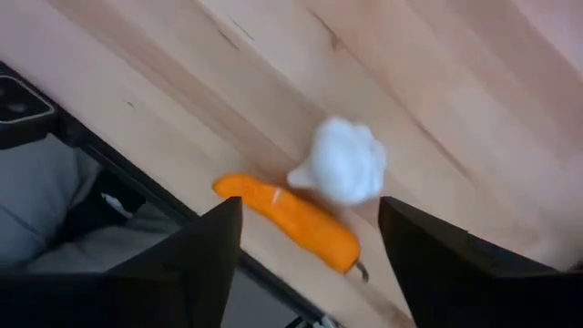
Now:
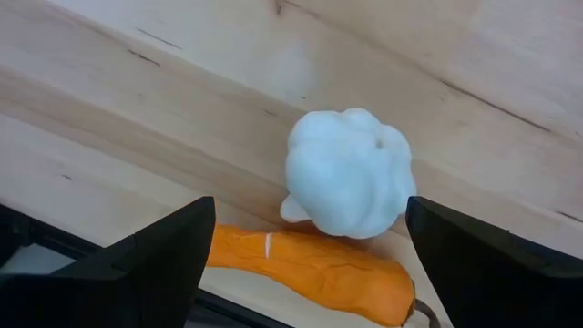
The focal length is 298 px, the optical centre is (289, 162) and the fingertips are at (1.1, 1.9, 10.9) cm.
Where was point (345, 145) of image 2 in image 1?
[353, 147]
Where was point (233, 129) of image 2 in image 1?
[271, 109]
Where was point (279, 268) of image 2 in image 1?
[278, 213]
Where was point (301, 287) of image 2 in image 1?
[290, 230]
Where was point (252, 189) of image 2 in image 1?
[270, 155]
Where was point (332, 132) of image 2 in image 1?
[349, 138]
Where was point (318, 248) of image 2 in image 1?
[308, 208]
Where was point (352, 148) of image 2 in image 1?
[357, 151]
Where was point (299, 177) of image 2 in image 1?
[321, 162]
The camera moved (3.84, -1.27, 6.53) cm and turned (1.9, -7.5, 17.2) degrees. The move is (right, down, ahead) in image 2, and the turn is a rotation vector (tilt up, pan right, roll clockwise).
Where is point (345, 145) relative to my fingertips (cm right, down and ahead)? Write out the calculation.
Same point in image 1: (353, 147)
Lens distortion: small
Corrected for the turn = (353, 147) rotated by (-1.9, 7.5, -17.2) degrees = (388, 132)
Shift in x = 388 − 345 = 43 px
Pixels from centre = 388 − 289 = 99 px
Depth = (focal length × move right − pixels from centre × move ahead) ÷ shift = (298 × 3.84 − 99 × 6.53) ÷ 43 = (1144.32 − 646.47) ÷ 43 = 497.85 ÷ 43 = 11.6 cm
Right of the camera = (x − centre x) × depth ÷ focal length = (345 − 289) × 11.6 ÷ 298 = 2.2 cm
Down from the camera = (y − centre y) × depth ÷ focal length = (145 − 162) × 11.6 ÷ 298 = -0.7 cm
From the fingertips = (right, down, depth) − fingertips = (2.2, -0.7, 11.6) − (1.1, 1.9, 10.9) = (1.1, -2.6, 0.7) cm
Between the fingers? no
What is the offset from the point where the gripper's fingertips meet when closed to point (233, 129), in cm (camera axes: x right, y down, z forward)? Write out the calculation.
Same point in image 1: (271, 109)
Lens distortion: small
Corrected for the turn = (271, 109) rotated by (-1.9, 7.5, -17.2) degrees = (296, 121)
Shift in x = 296 − 233 = 63 px
Pixels from centre = 296 − 289 = 7 px
Depth = (focal length × move right − pixels from centre × move ahead) ÷ shift = (298 × 3.84 − 7 × 6.53) ÷ 63 = (1144.32 − 45.71) ÷ 63 = 1098.61 ÷ 63 = 17.4 cm
Right of the camera = (x − centre x) × depth ÷ focal length = (233 − 289) × 17.4 ÷ 298 = -3.3 cm
Down from the camera = (y − centre y) × depth ÷ focal length = (129 − 162) × 17.4 ÷ 298 = -1.9 cm
From the fingertips = (right, down, depth) − fingertips = (-3.3, -1.9, 17.4) − (1.1, 1.9, 10.9) = (-4.4, -3.8, 6.5) cm
Between the fingers? no
